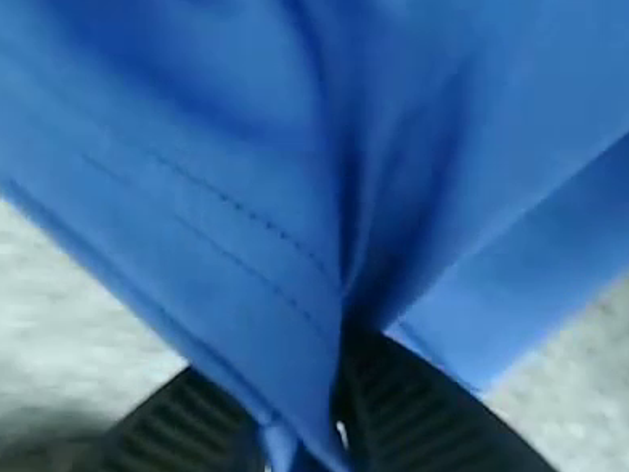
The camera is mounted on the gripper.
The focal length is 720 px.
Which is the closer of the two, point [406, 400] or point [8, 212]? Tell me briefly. Between point [406, 400] and point [8, 212], the one closer to the camera is point [406, 400].
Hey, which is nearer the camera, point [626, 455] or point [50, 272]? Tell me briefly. Comparing point [626, 455] and point [50, 272], the smaller distance from the camera belongs to point [50, 272].
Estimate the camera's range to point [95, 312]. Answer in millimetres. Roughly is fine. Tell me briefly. Relative to the camera, point [95, 312] sits at a depth of 176 millimetres.
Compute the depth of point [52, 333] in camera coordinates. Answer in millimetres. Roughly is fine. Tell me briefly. From the viewpoint of this photo, point [52, 333] is 178 millimetres away.
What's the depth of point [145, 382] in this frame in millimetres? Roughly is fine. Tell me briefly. Looking through the camera, point [145, 382] is about 188 millimetres away.
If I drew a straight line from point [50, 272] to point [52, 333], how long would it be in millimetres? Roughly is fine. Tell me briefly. The distance of point [50, 272] from point [52, 333] is about 17 millimetres.
